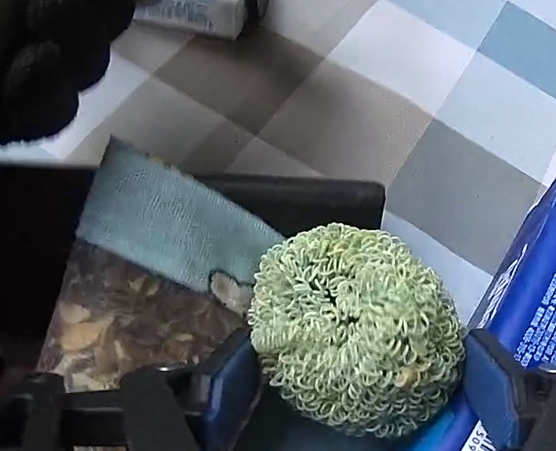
camera depth of the surface at [456, 62]	293 mm
lens-to-surface at [16, 326] distance	192 mm
farther item, the surface at [42, 96] vs the surface at [167, 291]	The surface at [167, 291]
depth of the surface at [11, 76]	128 mm
Distance (the surface at [16, 326], the surface at [27, 132])	81 mm
the surface at [27, 132] camera depth	143 mm
the surface at [134, 209] distance from lens	158 mm
